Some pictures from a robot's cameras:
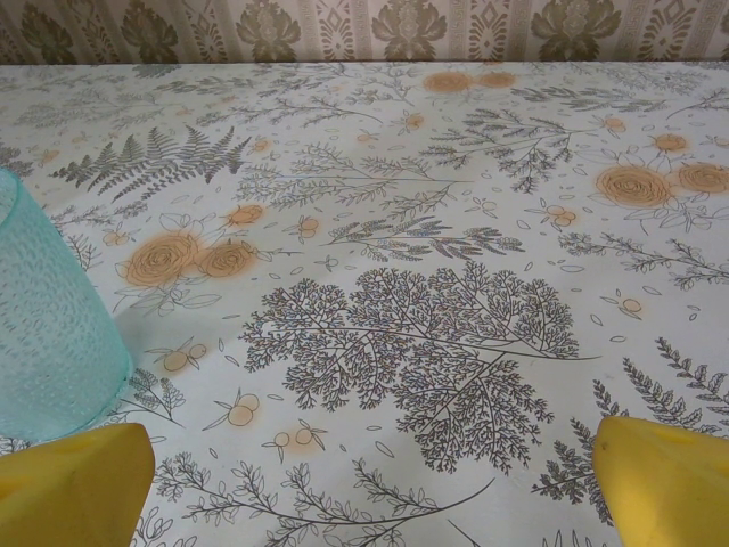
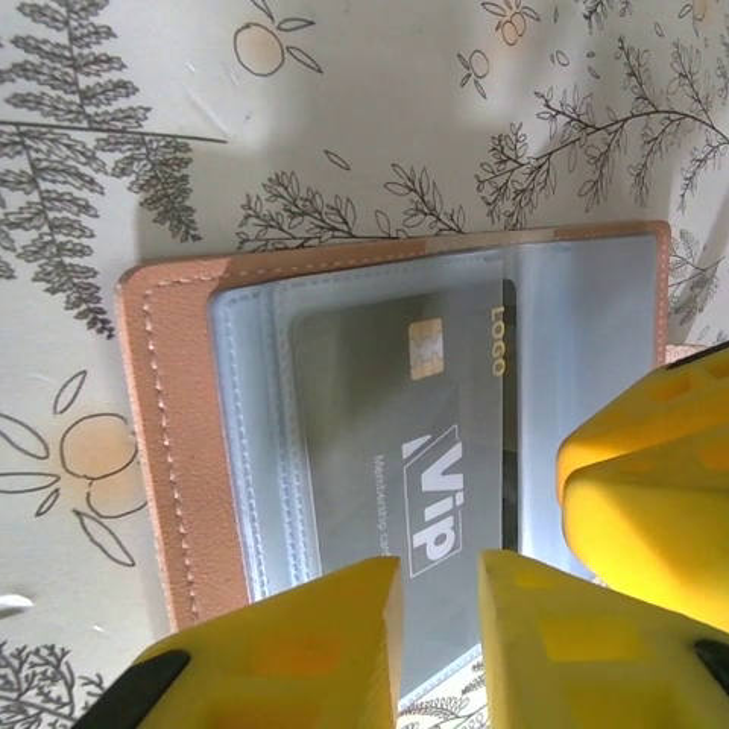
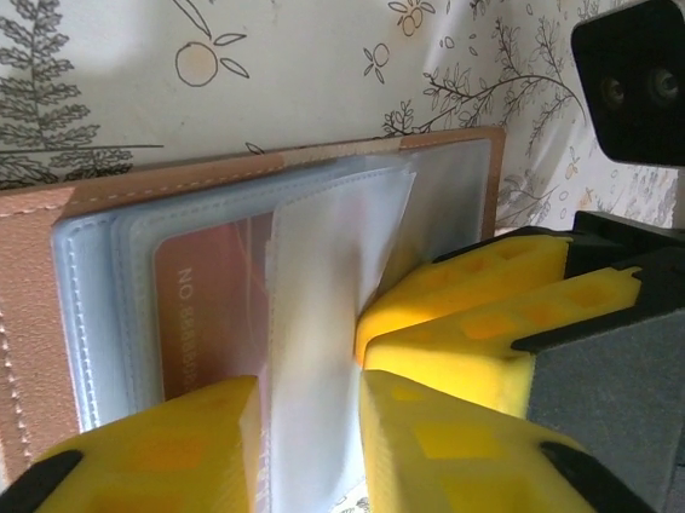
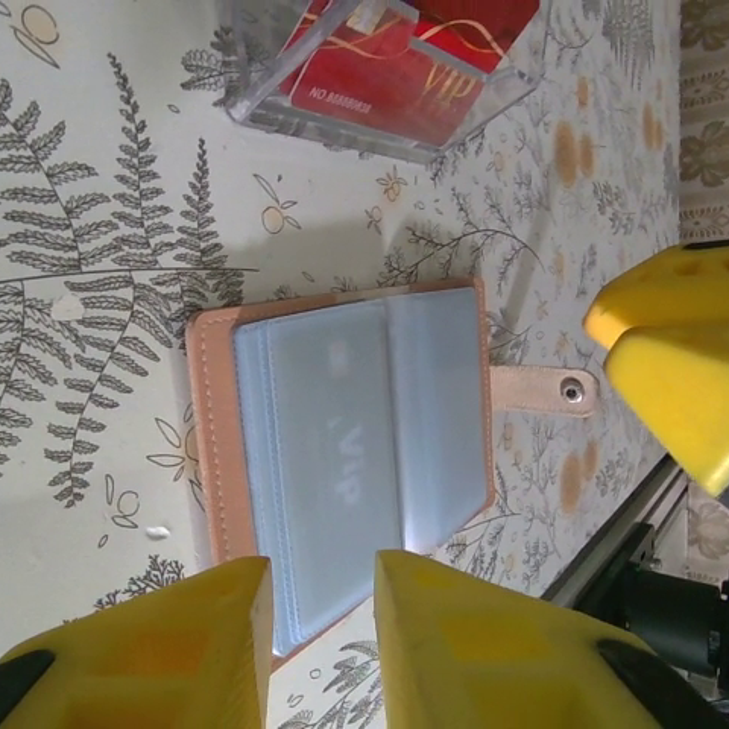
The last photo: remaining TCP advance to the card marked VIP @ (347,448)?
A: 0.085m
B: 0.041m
A

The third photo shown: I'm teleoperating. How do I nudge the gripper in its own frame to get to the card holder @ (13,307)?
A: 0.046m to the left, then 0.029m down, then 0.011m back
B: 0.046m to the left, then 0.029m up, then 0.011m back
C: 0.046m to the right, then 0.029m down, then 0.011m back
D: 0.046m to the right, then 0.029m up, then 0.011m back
B

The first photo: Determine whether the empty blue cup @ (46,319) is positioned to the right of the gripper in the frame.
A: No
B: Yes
A

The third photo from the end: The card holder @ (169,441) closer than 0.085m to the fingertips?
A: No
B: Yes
B

